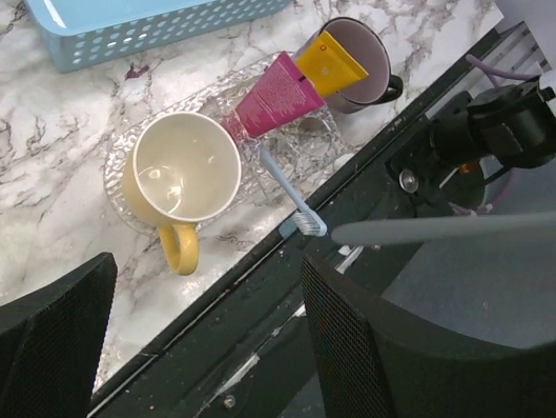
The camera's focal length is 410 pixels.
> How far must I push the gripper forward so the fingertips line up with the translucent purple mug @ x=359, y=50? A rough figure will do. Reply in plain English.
Counting only the direction the gripper points, the translucent purple mug @ x=359, y=50 is ahead of the jaw tips by 32 cm.
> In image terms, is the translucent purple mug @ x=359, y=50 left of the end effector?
No
